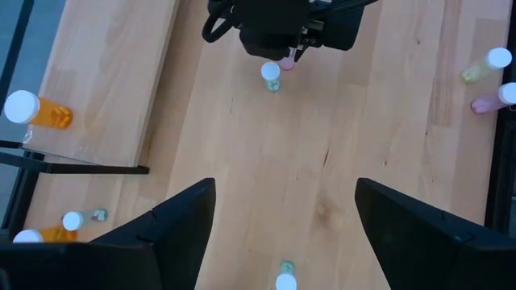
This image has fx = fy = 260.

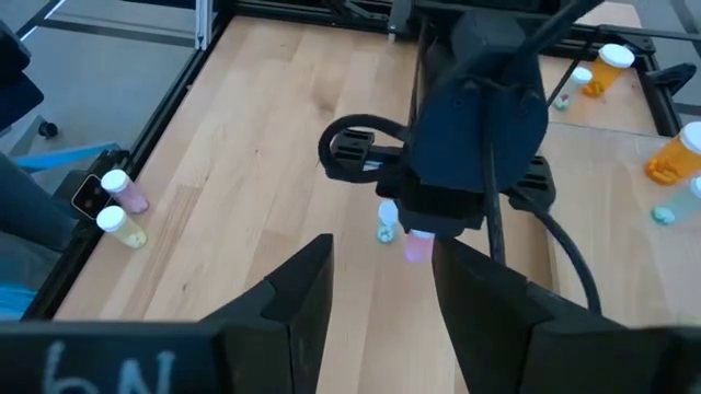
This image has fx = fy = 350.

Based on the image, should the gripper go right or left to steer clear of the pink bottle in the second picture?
Right.
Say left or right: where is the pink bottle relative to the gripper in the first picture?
Right.
